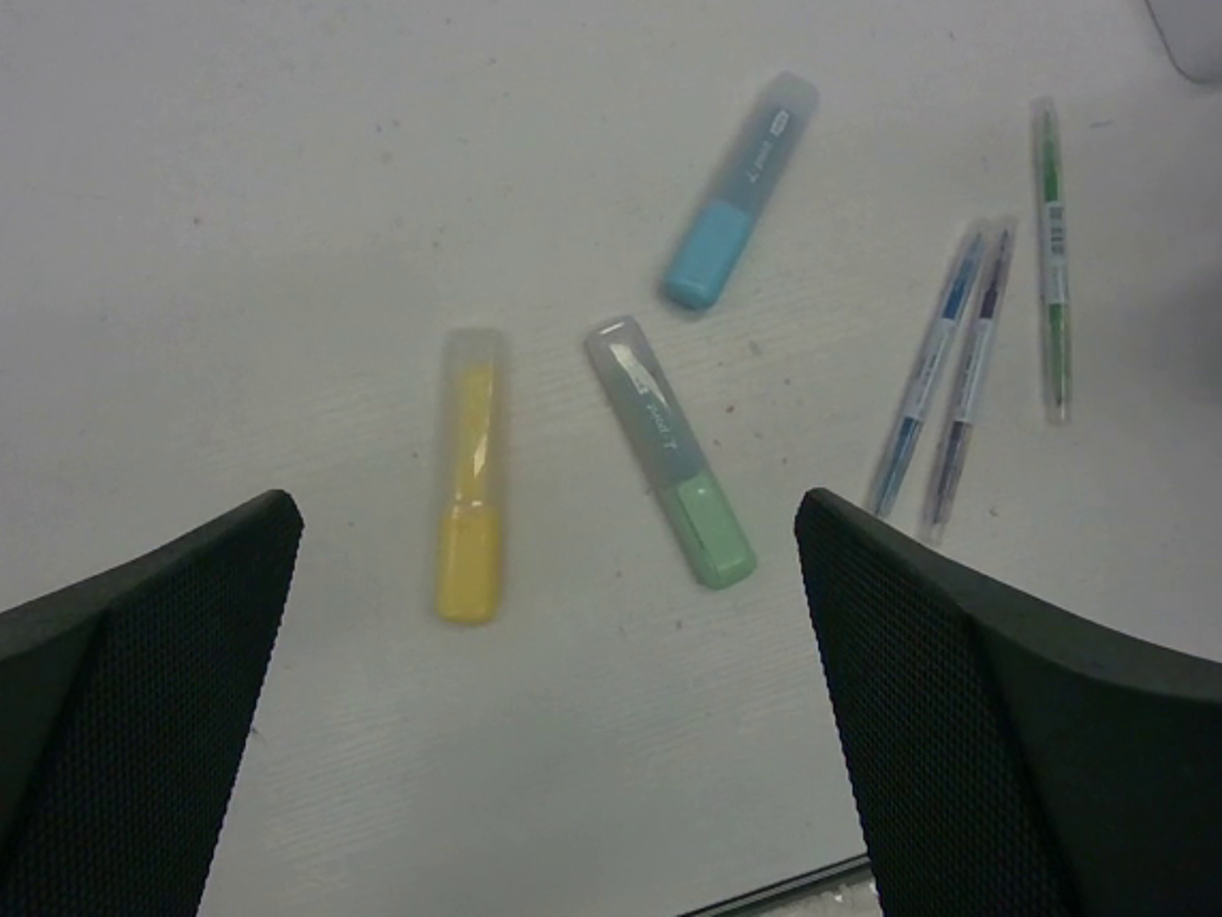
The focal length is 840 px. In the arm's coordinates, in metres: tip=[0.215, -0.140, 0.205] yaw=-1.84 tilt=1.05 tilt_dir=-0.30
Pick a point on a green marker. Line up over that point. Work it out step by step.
Green marker: pixel (1043, 110)
Going straight down, the gripper lands at: (530, 570)
Error right in the picture: about 0.237 m
Error up in the picture: about 0.213 m
Picture right, in the arm's axes = (cos(yaw), sin(yaw)) = (cos(-1.84), sin(-1.84)) = (-0.266, -0.964)
Picture up, in the arm's axes = (-sin(yaw), cos(yaw)) = (0.964, -0.266)
Move = error right * picture right + error up * picture up = 0.237 * (-0.266, -0.964) + 0.213 * (0.964, -0.266) = (0.142, -0.285) m
Target = tip + move = (0.215, -0.140) + (0.142, -0.285) = (0.357, -0.425) m
Distance to move = sqrt(0.142^2 + (-0.285)^2) = 0.318 m
Lined up already (within 0.02 m)? 0.318 >= 0.02, so no
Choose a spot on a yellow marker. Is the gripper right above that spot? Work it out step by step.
Yellow marker: pixel (473, 490)
Going straight down, the gripper lands at: (530, 570)
Error right in the picture: about -0.023 m
Error up in the picture: about 0.032 m
Picture right, in the arm's axes = (cos(yaw), sin(yaw)) = (cos(-1.84), sin(-1.84)) = (-0.266, -0.964)
Picture up, in the arm's axes = (-sin(yaw), cos(yaw)) = (0.964, -0.266)
Move = error right * picture right + error up * picture up = -0.023 * (-0.266, -0.964) + 0.032 * (0.964, -0.266) = (0.037, 0.014) m
Target = tip + move = (0.215, -0.140) + (0.037, 0.014) = (0.252, -0.126) m
Distance to move = sqrt(0.037^2 + 0.014^2) = 0.040 m
Lined up (within 0.02 m)? 0.040 >= 0.02, so no
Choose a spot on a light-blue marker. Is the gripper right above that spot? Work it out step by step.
Light-blue marker: pixel (714, 242)
Going straight down, the gripper lands at: (530, 570)
Error right in the picture: about 0.075 m
Error up in the picture: about 0.135 m
Picture right, in the arm's axes = (cos(yaw), sin(yaw)) = (cos(-1.84), sin(-1.84)) = (-0.266, -0.964)
Picture up, in the arm's axes = (-sin(yaw), cos(yaw)) = (0.964, -0.266)
Move = error right * picture right + error up * picture up = 0.075 * (-0.266, -0.964) + 0.135 * (0.964, -0.266) = (0.110, -0.108) m
Target = tip + move = (0.215, -0.140) + (0.110, -0.108) = (0.325, -0.248) m
Distance to move = sqrt(0.110^2 + (-0.108)^2) = 0.154 m
Lined up (within 0.02 m)? 0.154 >= 0.02, so no
